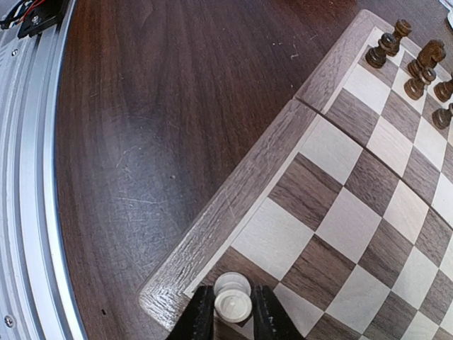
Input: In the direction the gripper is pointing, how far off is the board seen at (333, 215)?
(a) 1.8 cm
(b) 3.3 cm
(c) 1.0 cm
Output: b
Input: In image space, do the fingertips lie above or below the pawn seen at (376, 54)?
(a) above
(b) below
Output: b
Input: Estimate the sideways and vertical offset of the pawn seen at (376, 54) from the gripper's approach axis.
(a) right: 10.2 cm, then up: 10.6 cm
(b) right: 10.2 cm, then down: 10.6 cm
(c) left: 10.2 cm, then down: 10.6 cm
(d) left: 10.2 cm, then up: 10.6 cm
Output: a
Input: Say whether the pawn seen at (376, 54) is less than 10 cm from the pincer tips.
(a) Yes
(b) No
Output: b
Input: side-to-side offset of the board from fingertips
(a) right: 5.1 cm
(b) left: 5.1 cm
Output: a
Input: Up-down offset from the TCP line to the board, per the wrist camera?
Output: up: 1.8 cm
